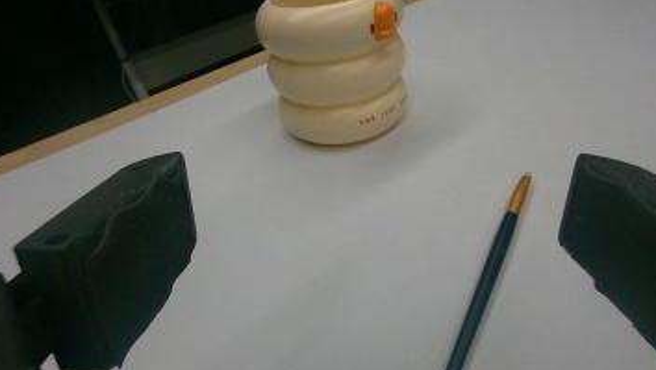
Prompt: What distance is the surface at (197,132) from the camera at (centimetres)? Just the number.
Response: 36.5

Prompt: Measure how far the surface at (569,104) and the surface at (341,21) are from each other. Give it in centimetres. Just the number.
Response: 18.8

Prompt: closest to cam between the surface at (188,143) and the surface at (97,95)?
Response: surface at (188,143)

Prompt: From the viewpoint of this shot, is the surface at (492,111) under 40 cm away? Return a boolean.
Response: True

Prompt: Estimate how far from the lens the surface at (186,143) is. Give it in centimetres. Just the number.
Response: 35.1

